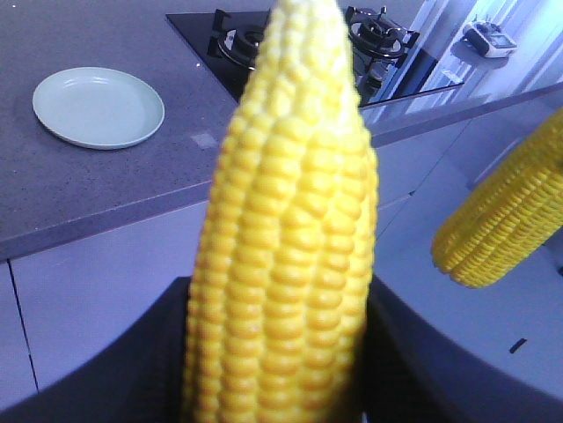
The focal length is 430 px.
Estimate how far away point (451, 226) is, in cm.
29.1
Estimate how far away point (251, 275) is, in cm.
8.8
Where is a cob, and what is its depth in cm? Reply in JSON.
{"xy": [284, 262], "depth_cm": 8.7}
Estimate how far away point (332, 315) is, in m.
0.090
